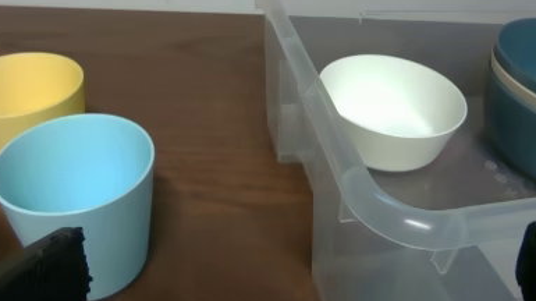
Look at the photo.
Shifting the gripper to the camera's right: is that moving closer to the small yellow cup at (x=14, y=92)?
No
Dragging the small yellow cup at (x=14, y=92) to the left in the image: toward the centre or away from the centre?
Away from the centre
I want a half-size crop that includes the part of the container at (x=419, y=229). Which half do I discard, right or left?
Left
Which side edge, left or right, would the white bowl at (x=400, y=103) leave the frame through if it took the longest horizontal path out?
Left
